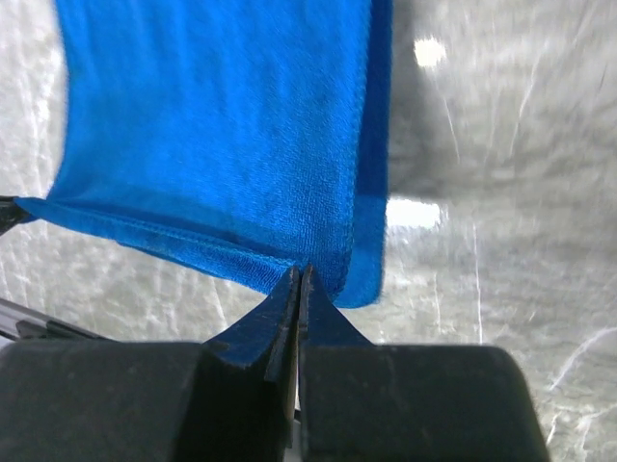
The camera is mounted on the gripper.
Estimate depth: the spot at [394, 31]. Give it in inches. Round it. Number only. 7
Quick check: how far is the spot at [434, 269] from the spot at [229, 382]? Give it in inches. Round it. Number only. 7
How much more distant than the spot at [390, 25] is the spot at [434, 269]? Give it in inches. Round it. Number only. 1
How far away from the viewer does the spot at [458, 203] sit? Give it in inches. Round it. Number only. 8
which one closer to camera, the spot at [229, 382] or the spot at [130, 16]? spot at [229, 382]
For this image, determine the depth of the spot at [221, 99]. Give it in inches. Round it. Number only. 10
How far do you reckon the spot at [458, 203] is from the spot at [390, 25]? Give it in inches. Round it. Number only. 4
